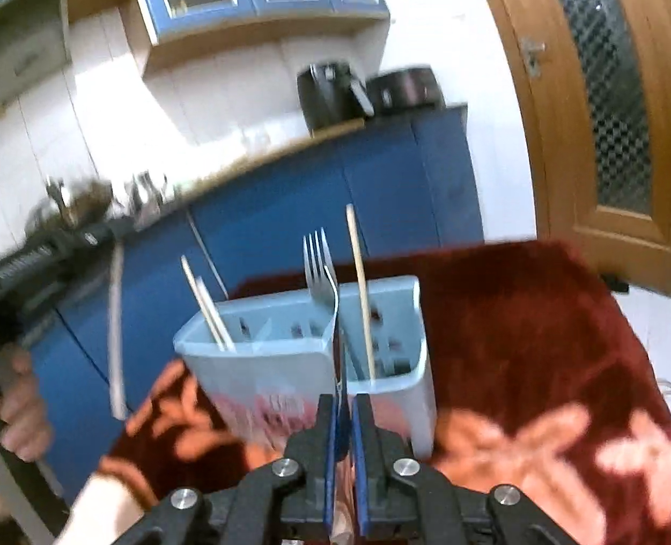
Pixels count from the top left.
What distance separates the light blue utensil box at column 287, row 361 from the fork at column 317, row 265? Report lengths in millimeters. Digits only. -> 82
What's the distance to the light blue utensil box at column 287, row 361 from the camera position? Report lengths in millimeters. Digits only. -> 195
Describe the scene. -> A black gripper reaches toward a divided light blue holder containing a fork and some thin sticks, resting on a dark red cloth with a floral pattern. Behind it is a kitchen with blue cabinets, white tiled walls and dark appliances on the counter. A brown door with a patterned panel is on the right, and part of a hand shows at the left edge.
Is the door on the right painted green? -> No, it's brown.
Tell me how far into the scene the fork at column 317, row 265 sits, measured from the camera. Report lengths in millimeters. Digits only. -> 248
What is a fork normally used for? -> Picking up and eating food.
